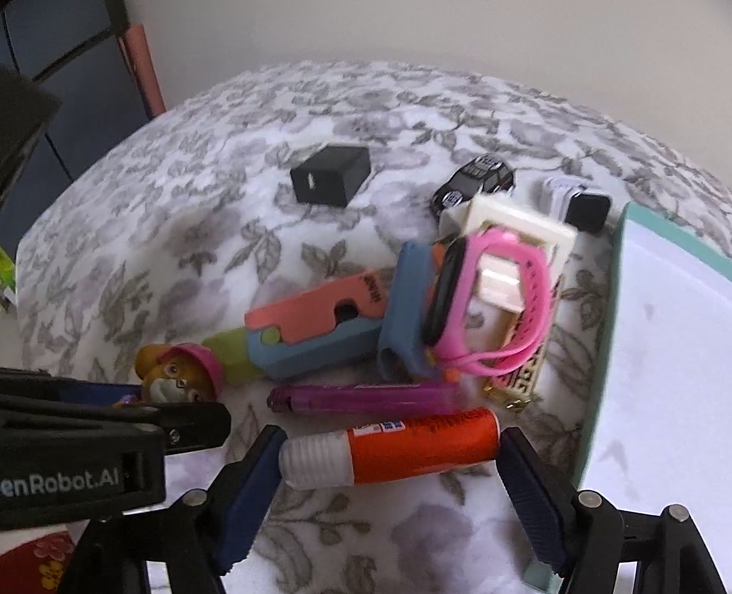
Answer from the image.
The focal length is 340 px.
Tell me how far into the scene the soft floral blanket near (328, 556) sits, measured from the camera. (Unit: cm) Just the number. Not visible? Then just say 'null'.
10.5
